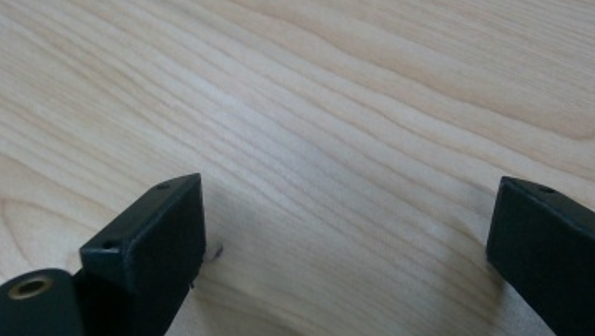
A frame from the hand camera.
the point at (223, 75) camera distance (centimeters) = 13.7
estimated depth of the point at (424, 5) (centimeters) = 15.3
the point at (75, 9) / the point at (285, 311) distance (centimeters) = 15.3
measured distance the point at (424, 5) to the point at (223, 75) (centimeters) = 9.0
